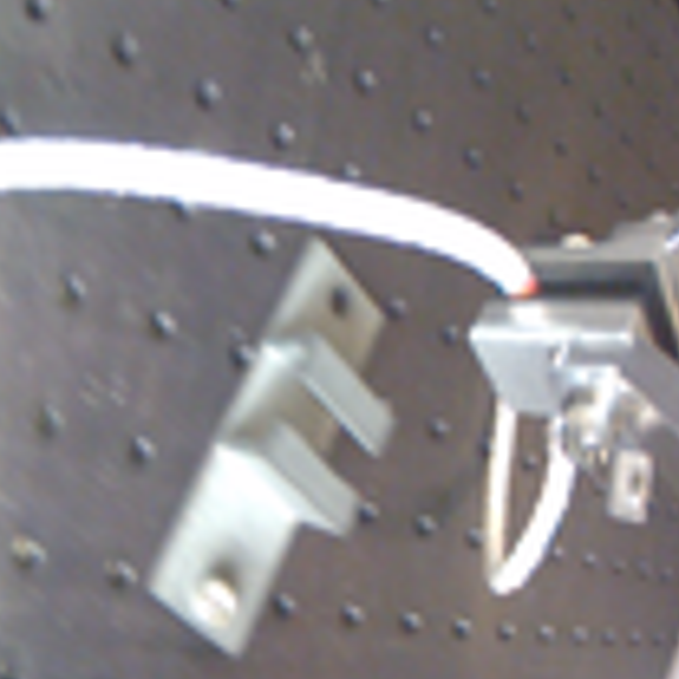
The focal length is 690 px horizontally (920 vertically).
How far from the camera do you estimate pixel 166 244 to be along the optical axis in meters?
0.18

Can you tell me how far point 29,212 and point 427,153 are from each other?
132 millimetres

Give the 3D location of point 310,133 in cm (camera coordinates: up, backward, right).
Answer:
(4.6, -20.3, -0.9)

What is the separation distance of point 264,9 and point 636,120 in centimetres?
20.7

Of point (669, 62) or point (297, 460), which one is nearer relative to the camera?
point (297, 460)

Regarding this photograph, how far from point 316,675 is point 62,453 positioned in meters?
0.09

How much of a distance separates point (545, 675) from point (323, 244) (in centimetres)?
16.7

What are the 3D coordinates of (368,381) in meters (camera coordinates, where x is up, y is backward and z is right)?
(-0.010, -0.213, 0.009)

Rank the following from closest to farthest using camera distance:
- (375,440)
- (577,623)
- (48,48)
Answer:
(48,48), (375,440), (577,623)

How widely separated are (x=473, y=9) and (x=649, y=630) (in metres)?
0.24

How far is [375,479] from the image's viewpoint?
21.4cm

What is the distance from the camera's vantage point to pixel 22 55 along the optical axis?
15.4 cm

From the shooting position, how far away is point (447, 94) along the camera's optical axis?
23.6 cm

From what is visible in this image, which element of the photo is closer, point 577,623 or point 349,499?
point 349,499

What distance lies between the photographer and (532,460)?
260 millimetres

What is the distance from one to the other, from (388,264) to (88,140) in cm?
9.8

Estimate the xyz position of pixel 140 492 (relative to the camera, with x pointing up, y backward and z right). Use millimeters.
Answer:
(-30, -171, -52)

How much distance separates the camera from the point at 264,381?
18.8cm

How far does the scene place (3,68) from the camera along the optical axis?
15.1cm

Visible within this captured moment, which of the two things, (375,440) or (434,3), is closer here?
(375,440)

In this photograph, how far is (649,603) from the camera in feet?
1.03

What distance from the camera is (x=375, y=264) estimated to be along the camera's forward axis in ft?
0.71

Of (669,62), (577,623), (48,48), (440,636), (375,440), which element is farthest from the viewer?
(669,62)
